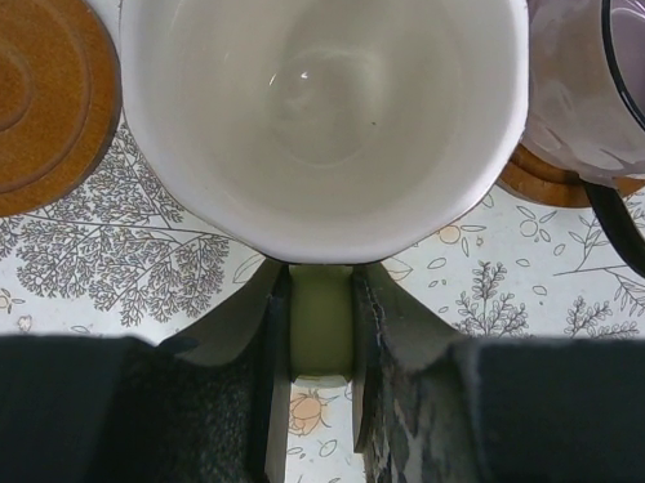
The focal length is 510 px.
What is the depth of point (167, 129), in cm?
10.2
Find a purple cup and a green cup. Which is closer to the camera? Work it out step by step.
Purple cup: pixel (637, 30), depth: about 21.6 cm
Green cup: pixel (321, 56), depth: about 14.0 cm
Depths: 14.0 < 21.6
Closer: green cup
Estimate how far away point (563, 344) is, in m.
0.03
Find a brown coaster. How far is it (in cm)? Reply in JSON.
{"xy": [7, 83], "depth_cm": 20.6}
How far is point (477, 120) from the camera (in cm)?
10.4
